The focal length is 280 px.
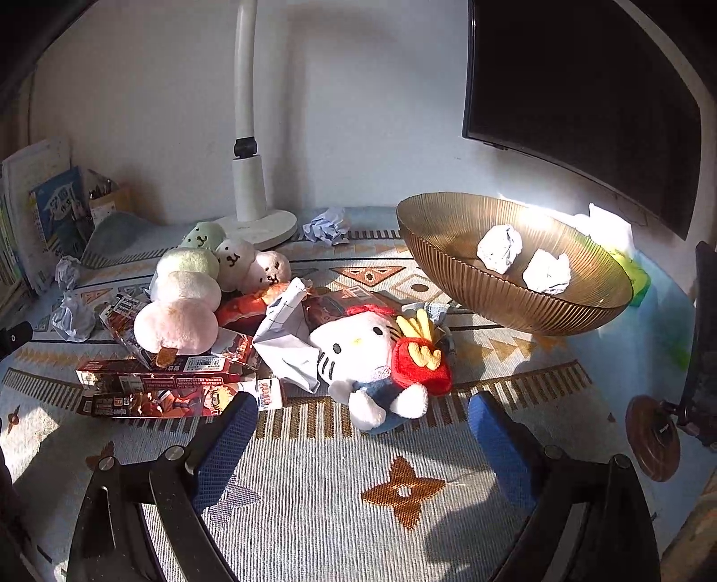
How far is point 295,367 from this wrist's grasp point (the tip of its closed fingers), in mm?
47

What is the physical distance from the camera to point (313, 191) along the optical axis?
1.432 feet

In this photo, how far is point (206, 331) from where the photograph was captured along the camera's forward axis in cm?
14.2

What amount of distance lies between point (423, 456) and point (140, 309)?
0.768ft

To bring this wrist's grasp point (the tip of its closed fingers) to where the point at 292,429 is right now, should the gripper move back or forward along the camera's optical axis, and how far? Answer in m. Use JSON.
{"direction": "forward", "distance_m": 0.022}

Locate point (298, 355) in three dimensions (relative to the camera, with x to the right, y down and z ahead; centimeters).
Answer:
(-3.6, 2.2, 15.3)

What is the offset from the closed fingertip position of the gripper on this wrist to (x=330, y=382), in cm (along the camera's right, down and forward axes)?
(-1.9, 0.1, 2.6)

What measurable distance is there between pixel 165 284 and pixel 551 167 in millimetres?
652

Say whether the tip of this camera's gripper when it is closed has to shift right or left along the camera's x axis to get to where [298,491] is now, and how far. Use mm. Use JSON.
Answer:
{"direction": "left", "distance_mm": 34}

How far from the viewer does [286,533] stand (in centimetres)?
10.2

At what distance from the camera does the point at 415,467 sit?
13.5 cm

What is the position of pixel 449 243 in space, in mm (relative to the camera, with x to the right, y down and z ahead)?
(115, -97, 340)

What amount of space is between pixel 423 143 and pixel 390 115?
0.244 ft

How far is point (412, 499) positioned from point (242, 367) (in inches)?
5.01

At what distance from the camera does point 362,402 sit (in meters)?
0.118

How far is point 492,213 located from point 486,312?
229 mm

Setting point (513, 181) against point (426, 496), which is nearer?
point (426, 496)

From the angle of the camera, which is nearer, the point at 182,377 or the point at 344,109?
the point at 182,377

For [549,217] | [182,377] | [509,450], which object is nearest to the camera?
[509,450]

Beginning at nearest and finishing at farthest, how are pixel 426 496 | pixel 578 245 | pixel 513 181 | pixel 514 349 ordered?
pixel 426 496 < pixel 514 349 < pixel 578 245 < pixel 513 181

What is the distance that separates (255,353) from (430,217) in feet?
0.875

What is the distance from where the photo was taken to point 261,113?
1.102 feet

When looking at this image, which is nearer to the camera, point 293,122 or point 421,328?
point 421,328

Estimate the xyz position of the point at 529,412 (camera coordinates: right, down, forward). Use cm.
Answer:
(11.8, 6.7, 16.0)

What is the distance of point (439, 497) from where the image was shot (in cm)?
12.0

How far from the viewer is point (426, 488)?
0.409 ft

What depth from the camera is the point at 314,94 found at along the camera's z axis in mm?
327
